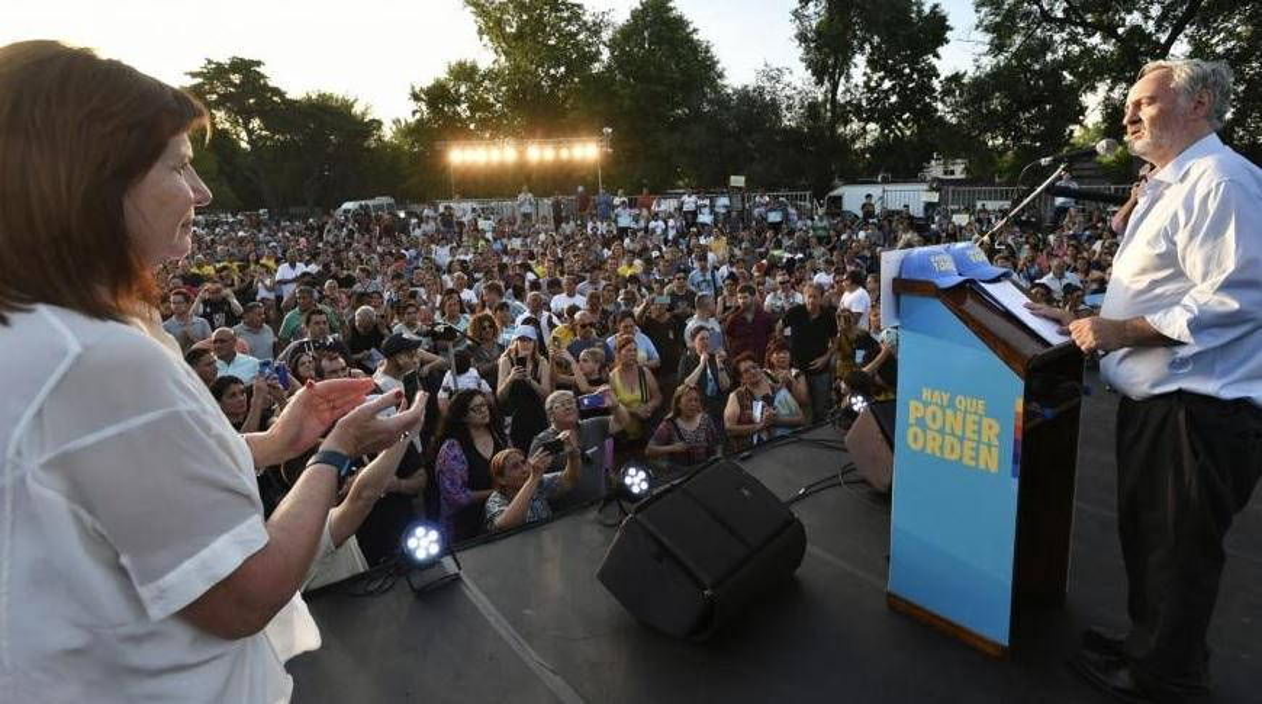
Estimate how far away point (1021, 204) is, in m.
2.56
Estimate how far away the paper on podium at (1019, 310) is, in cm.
210.4
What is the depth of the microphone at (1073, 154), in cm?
268.0
